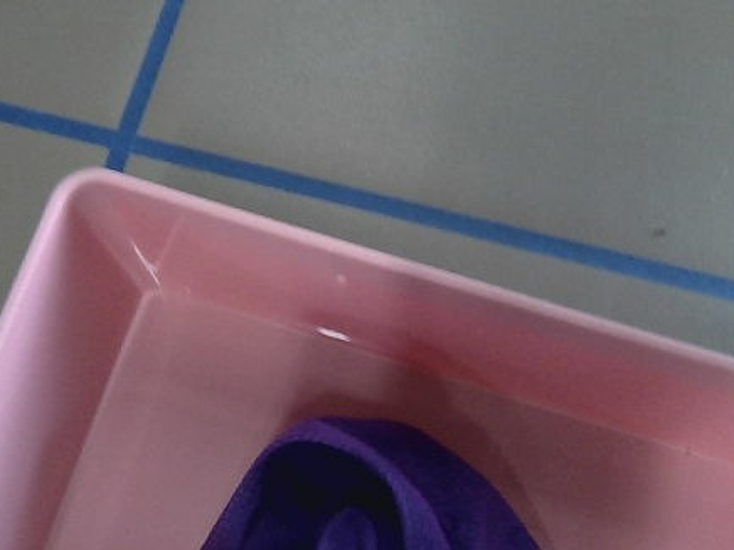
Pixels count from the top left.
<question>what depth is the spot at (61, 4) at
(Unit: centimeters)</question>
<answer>Around 39.8 centimeters.</answer>
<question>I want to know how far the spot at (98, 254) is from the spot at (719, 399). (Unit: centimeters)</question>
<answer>Around 23.3 centimeters.</answer>
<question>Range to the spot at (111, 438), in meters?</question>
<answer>Around 0.326 meters.</answer>
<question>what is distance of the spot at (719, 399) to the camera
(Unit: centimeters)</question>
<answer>Around 28.7 centimeters.</answer>
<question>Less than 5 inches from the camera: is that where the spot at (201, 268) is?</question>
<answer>No.</answer>
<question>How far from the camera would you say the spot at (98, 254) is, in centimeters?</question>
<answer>Around 28.7 centimeters.</answer>
